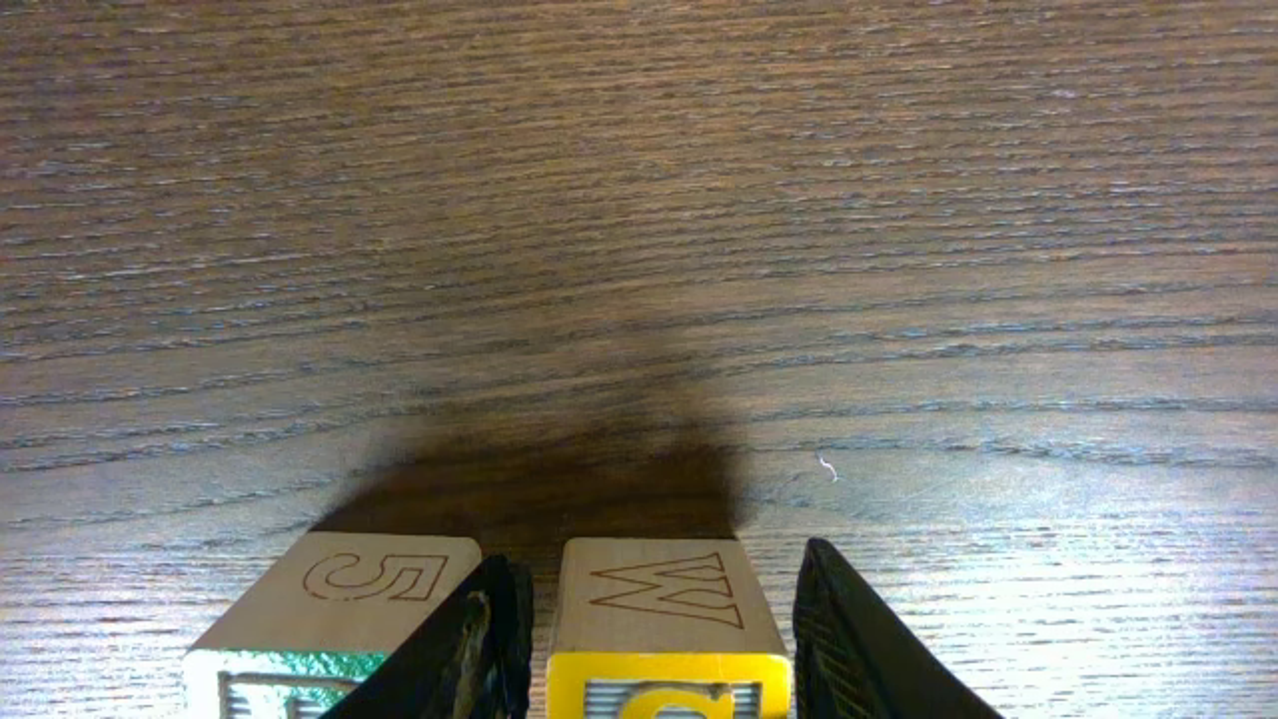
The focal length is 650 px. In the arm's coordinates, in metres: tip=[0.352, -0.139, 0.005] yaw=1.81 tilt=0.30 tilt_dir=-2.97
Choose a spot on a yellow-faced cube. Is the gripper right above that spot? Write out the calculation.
Yellow-faced cube: at (667, 642)
Going straight down, the gripper lands at: (633, 590)
Offset right in the image ≈ 0.004 m
Offset up in the image ≈ 0.001 m
Image right, in the arm's axes = (cos(yaw), sin(yaw)) = (cos(1.81), sin(1.81)) = (-0.237, 0.972)
Image up, in the arm's axes = (-sin(yaw), cos(yaw)) = (-0.972, -0.237)
Move = offset right × image right + offset up × image up = 0.004 × (-0.237, 0.972) + 0.001 × (-0.972, -0.237) = (-0.002, 0.004) m
Goal = tip + move = (0.352, -0.139) + (-0.002, 0.004) = (0.350, -0.135) m
Distance to move = √((-0.002)² + 0.004²) = 0.004 m
Lined up (within 0.02 m)? 0.004 < 0.02, so yes
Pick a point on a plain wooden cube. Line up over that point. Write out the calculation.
Plain wooden cube: at (352, 588)
Going straight down, the gripper lands at: (633, 590)
Offset right in the image ≈ -0.041 m
Offset up in the image ≈ 0.001 m
Image right, in the arm's axes = (cos(yaw), sin(yaw)) = (cos(1.81), sin(1.81)) = (-0.237, 0.972)
Image up, in the arm's axes = (-sin(yaw), cos(yaw)) = (-0.972, -0.237)
Move = offset right × image right + offset up × image up = -0.041 × (-0.237, 0.972) + 0.001 × (-0.972, -0.237) = (0.009, -0.040) m
Goal = tip + move = (0.352, -0.139) + (0.009, -0.040) = (0.361, -0.179) m
Distance to move = √(0.009² + (-0.040)²) = 0.041 m
Already lined up (within 0.02 m)? 0.041 ≥ 0.02, so no
